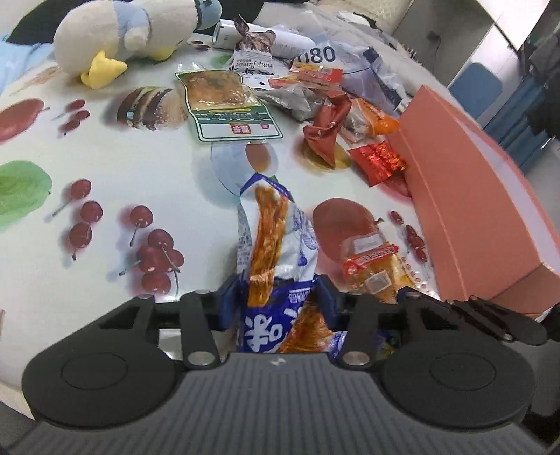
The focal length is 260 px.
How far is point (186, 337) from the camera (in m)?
0.07
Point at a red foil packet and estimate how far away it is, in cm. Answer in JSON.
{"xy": [380, 161], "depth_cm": 33.4}
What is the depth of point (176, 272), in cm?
15.7
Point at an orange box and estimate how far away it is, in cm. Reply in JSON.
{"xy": [492, 240], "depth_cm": 18.7}
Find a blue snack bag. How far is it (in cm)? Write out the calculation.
Position in the image: (277, 248)
Edges: (237, 263), (316, 264)
Apparent size = √((316 - 237)² + (264 - 263)²) = 79 px
Real size ≈ 4.0 cm
Distance = focal length · real size / apparent size = 260 · 4.0 / 79 = 13.2 cm
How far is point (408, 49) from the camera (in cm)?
160.9
